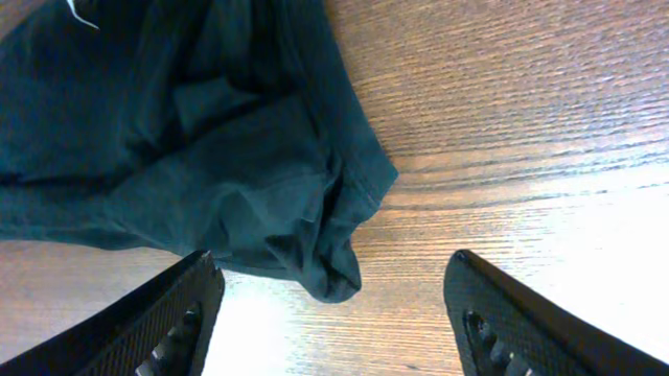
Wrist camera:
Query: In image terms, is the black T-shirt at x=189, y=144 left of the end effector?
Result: Yes.
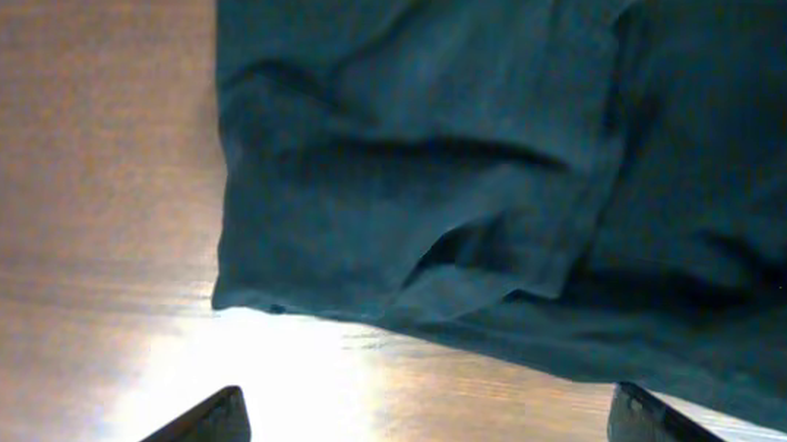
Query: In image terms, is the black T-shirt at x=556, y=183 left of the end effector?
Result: No.
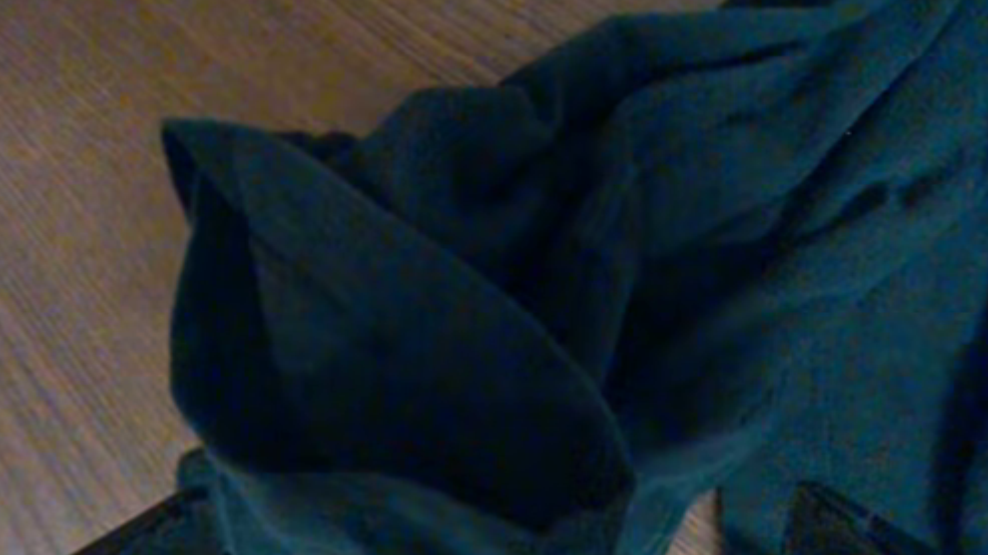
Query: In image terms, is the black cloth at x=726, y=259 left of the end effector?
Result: No.
